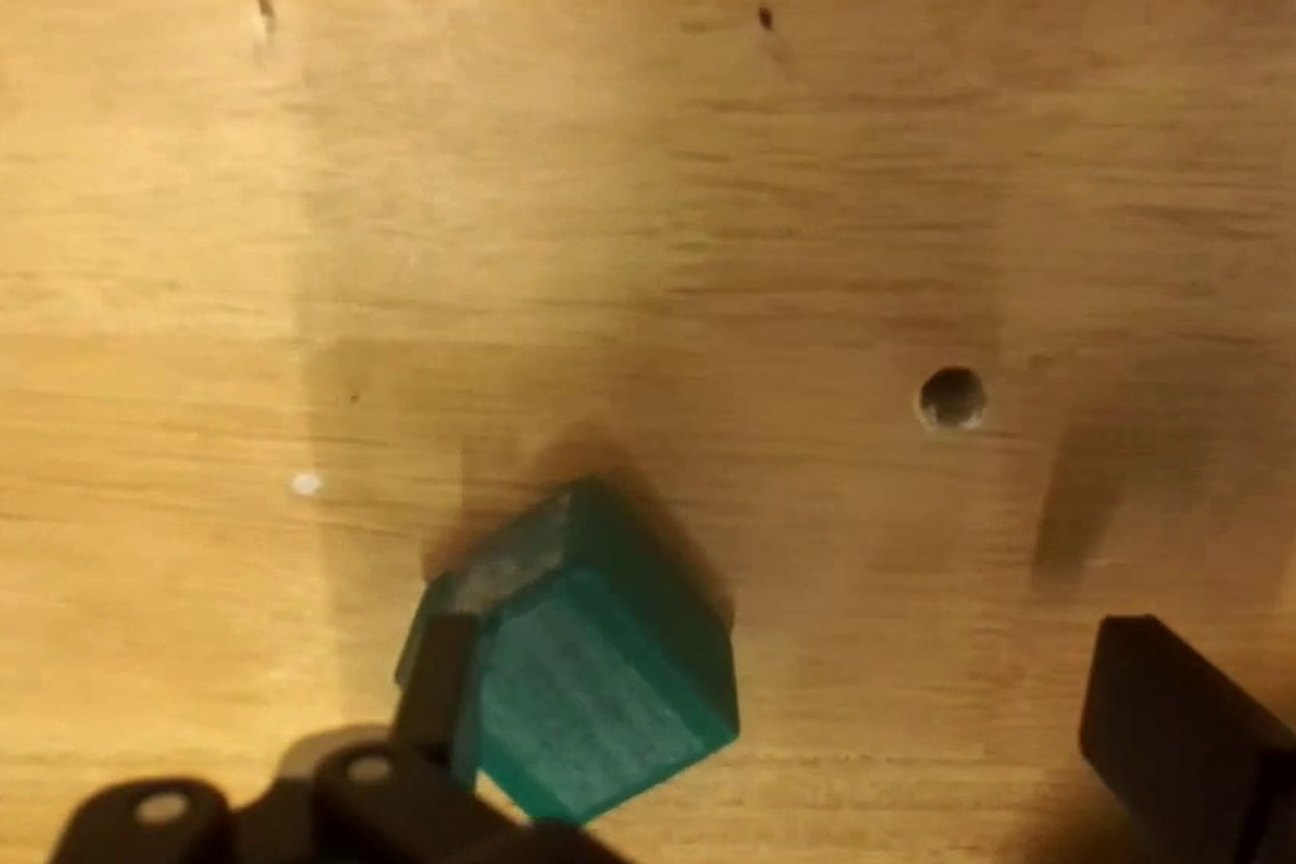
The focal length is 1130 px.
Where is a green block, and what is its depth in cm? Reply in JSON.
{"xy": [594, 694], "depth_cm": 16.7}
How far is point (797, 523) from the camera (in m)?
0.18
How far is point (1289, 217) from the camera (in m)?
0.16
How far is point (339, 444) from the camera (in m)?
0.18
